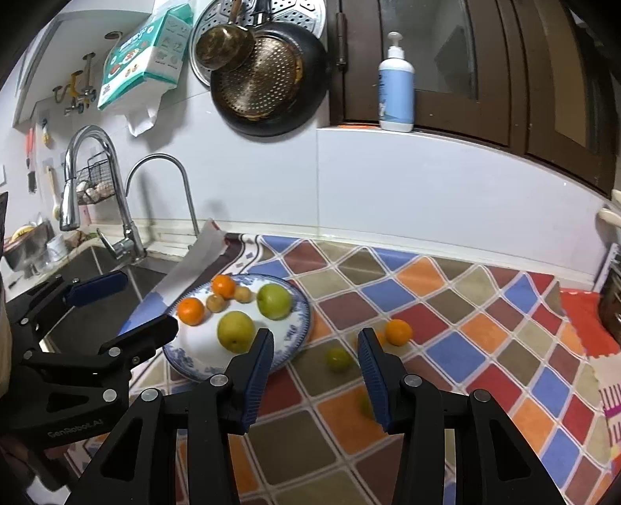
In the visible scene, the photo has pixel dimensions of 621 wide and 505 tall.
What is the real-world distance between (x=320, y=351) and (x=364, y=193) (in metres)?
0.270

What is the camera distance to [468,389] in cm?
20.5

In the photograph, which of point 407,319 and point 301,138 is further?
point 301,138

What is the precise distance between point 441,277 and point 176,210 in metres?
0.621

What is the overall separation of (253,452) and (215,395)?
173mm

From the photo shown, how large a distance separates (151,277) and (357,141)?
20.29 inches

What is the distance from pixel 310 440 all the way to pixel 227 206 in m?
0.466

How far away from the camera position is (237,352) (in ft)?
0.874

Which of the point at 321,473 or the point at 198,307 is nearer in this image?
the point at 321,473

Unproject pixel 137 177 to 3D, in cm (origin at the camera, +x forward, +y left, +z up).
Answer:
(54.9, 50.0, 22.5)

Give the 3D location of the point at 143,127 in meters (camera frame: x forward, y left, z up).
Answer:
(0.403, 0.378, 0.292)

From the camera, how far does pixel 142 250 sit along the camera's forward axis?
0.552m

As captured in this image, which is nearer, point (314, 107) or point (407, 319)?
point (407, 319)

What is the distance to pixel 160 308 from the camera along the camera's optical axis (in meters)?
0.369

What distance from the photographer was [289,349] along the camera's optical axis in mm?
269

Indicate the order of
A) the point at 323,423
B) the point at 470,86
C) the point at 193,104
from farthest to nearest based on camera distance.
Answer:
the point at 193,104 > the point at 470,86 > the point at 323,423

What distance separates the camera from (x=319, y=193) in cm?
43.4

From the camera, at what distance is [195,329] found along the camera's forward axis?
1.012 feet

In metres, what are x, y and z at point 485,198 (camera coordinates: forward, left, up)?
(0.337, -0.303, 0.100)

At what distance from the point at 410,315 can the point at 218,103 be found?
479 mm

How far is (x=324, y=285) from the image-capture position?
40.0cm

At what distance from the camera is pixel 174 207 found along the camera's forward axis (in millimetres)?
554

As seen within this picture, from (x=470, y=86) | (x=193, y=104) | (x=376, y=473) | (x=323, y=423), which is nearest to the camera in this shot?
(x=376, y=473)
